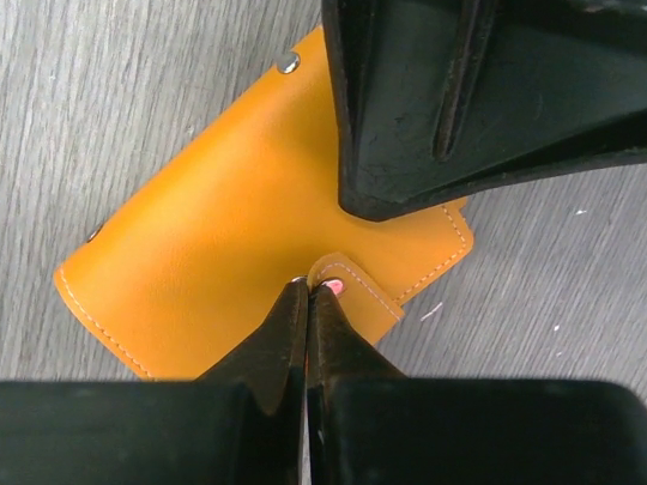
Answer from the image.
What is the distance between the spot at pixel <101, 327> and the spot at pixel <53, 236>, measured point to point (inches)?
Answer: ~1.3 inches
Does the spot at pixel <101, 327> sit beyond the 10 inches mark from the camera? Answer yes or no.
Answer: no
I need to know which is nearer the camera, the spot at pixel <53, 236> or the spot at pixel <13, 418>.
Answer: the spot at pixel <13, 418>
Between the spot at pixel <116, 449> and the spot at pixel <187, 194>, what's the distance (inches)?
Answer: ~4.3 inches
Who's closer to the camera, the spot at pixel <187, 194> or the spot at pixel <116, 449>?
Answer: the spot at pixel <116, 449>
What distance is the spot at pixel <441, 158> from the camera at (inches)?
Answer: ~4.4 inches
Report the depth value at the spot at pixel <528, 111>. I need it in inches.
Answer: ~3.7 inches
